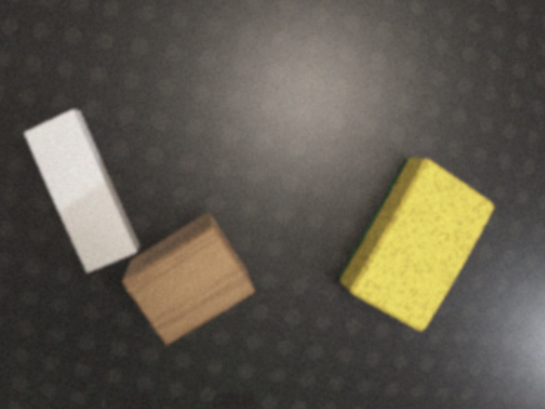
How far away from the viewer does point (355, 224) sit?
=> 13.4 inches
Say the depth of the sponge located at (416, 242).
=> 12.4 inches
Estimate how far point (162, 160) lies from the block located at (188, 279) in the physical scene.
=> 3.1 inches
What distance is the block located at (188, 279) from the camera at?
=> 10.9 inches
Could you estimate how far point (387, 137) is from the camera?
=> 13.3 inches
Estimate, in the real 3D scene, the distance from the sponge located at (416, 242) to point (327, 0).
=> 6.1 inches
